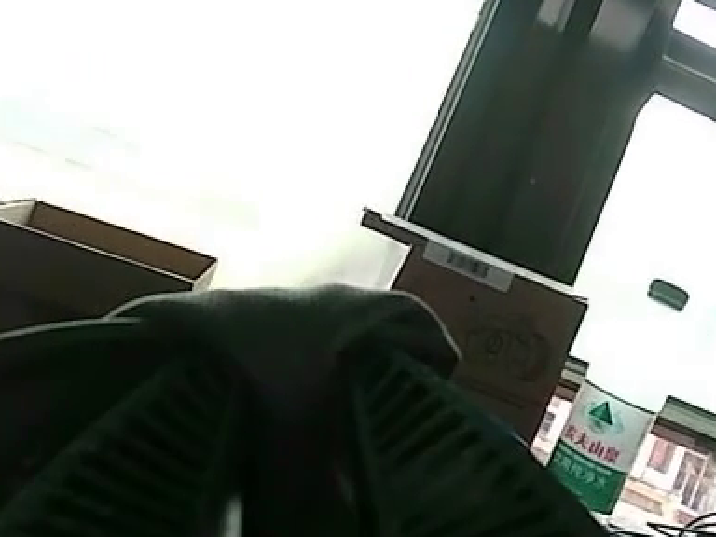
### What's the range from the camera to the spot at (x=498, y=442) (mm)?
Somewhere near 101 millimetres.

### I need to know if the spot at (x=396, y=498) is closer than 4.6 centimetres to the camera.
no

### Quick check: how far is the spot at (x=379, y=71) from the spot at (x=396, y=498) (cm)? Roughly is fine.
Somewhere around 93 centimetres.

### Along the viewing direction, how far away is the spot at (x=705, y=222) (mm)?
1044 millimetres, roughly.

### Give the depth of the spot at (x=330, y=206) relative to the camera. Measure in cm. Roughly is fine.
The camera is 100 centimetres from the spot at (x=330, y=206).

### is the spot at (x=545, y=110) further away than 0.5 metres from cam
yes

